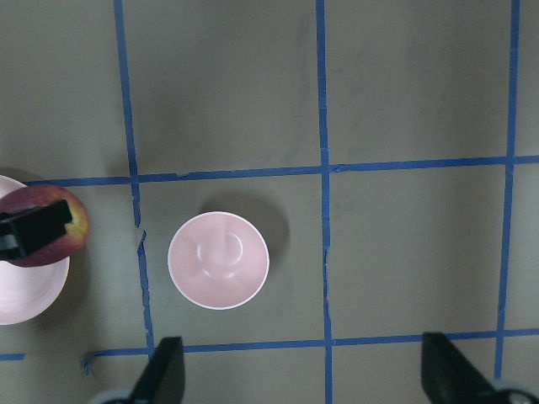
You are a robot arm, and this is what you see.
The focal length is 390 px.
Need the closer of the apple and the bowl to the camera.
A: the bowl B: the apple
B
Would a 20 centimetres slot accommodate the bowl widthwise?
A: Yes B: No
A
